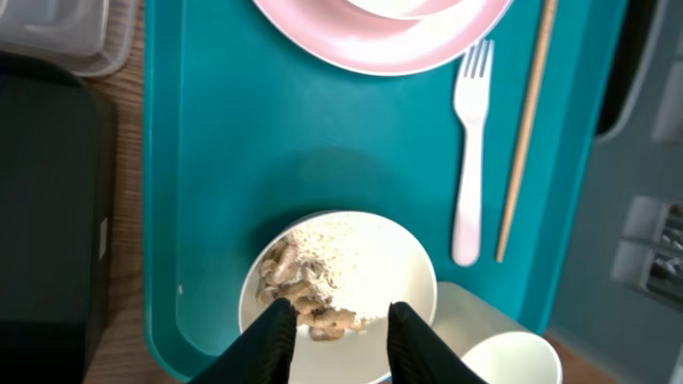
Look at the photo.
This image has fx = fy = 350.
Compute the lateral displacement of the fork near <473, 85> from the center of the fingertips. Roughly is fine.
Right 4 inches.
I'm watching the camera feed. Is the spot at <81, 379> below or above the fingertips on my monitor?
Below.
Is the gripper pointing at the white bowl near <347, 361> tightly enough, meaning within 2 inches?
No.
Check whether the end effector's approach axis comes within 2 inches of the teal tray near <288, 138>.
Yes.
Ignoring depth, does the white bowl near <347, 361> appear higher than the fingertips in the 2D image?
No.
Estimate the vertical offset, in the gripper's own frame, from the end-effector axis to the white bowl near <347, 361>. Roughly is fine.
Down 5 inches.
